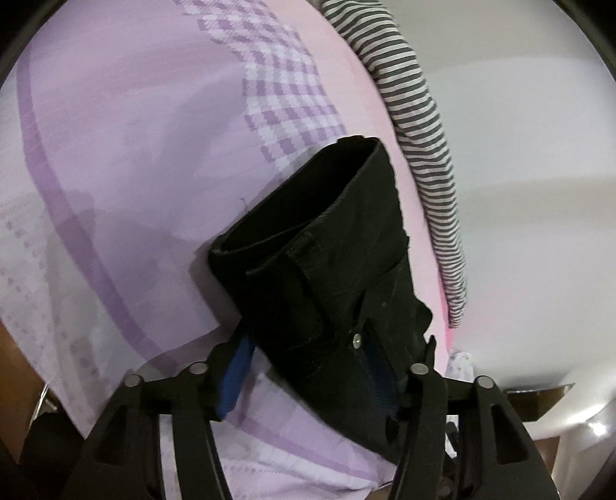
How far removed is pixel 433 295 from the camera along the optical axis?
503 millimetres

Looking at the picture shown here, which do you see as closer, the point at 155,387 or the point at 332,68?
the point at 155,387

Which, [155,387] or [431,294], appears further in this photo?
[431,294]

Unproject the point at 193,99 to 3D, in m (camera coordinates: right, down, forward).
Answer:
(-0.056, -0.078, 0.085)

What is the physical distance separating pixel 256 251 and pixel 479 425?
0.329 feet

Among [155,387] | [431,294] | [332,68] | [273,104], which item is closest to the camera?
[155,387]

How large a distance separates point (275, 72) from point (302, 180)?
0.321 ft

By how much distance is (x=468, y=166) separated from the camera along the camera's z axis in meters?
0.502

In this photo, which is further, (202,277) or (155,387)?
(202,277)

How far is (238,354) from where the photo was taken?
0.286 feet

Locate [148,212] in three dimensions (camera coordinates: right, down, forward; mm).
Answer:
(-60, -18, 72)

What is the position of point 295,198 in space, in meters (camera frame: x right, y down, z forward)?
(-0.008, -0.034, 0.128)

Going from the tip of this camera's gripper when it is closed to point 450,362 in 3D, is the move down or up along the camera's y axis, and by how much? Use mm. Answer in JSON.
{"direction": "down", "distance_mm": 487}

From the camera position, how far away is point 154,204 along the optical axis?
0.074 m

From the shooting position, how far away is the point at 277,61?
13.9 centimetres

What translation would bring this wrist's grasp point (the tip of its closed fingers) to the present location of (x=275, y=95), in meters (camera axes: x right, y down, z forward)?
(-0.023, -0.149, 0.004)

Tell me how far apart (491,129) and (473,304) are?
26.53 inches

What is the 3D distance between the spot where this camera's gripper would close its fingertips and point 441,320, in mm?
641

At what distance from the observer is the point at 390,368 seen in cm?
7.4

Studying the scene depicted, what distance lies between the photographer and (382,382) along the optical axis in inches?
3.09

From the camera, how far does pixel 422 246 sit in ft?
1.406

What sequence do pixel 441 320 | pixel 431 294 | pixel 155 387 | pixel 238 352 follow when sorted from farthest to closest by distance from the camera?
pixel 441 320 → pixel 431 294 → pixel 238 352 → pixel 155 387

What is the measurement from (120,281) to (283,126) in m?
0.132

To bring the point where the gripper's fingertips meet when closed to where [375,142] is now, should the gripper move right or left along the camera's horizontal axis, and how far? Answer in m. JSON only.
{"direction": "right", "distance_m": 0.046}

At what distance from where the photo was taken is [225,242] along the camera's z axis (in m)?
0.096

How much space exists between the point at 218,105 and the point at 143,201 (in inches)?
2.60

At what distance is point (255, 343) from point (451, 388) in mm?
90
